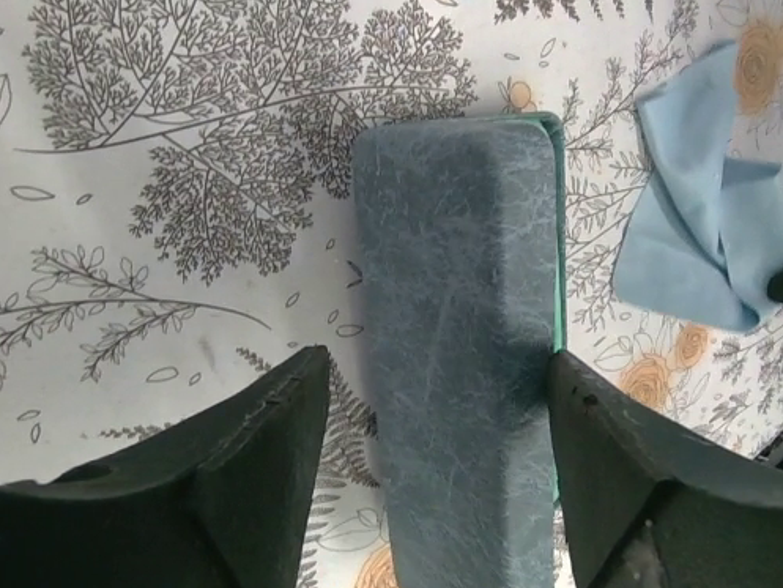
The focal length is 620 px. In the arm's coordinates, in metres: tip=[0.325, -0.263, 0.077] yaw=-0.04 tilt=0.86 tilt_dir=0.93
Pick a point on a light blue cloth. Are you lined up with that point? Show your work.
Light blue cloth: pixel (708, 241)
Where the gripper would land if lowered vertically: (326, 309)
Gap right in the image ≈ 0.177 m
Gap up in the image ≈ 0.014 m
Image right, in the arm's axes = (cos(yaw), sin(yaw)) = (cos(-0.04), sin(-0.04)) = (0.999, -0.040)
Image up, in the arm's axes = (-sin(yaw), cos(yaw)) = (0.040, 0.999)
Move = gap right × image right + gap up × image up = 0.177 × (0.999, -0.040) + 0.014 × (0.040, 0.999) = (0.177, 0.007) m
Target = tip + move = (0.325, -0.263) + (0.177, 0.007) = (0.502, -0.256) m
Length of the move = √(0.177² + 0.007²) = 0.177 m
Lined up (within 0.02 m)? 0.177 ≥ 0.02, so no
